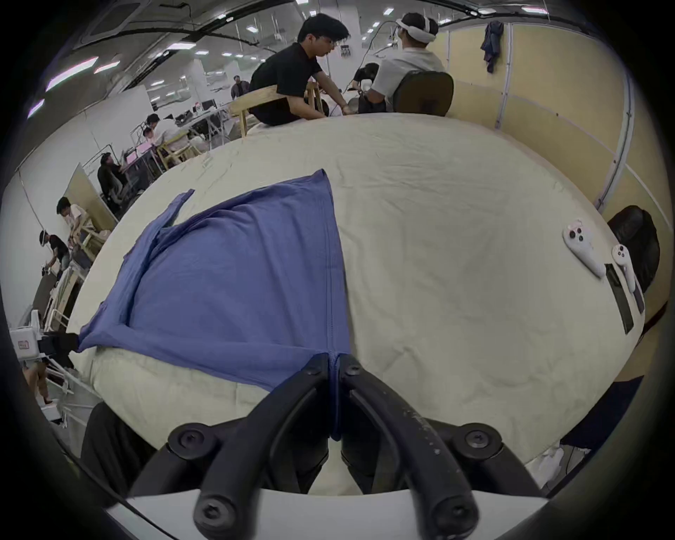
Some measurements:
Work out how far point (296, 290) is from the camera's viewpoint.
about 21.6 centimetres

between point (284, 103) and point (433, 353) which is further from camera
point (284, 103)

Point (335, 157) or point (203, 128), which one's closer?
point (335, 157)

Please estimate how far point (203, 128) lies from point (433, 353).
about 713.8 centimetres

Ranking point (323, 379) and point (461, 367) by distance from the camera, which comes out farther?
point (461, 367)

What's the spatial distance between point (323, 379) and point (335, 157)?
about 46.3 centimetres

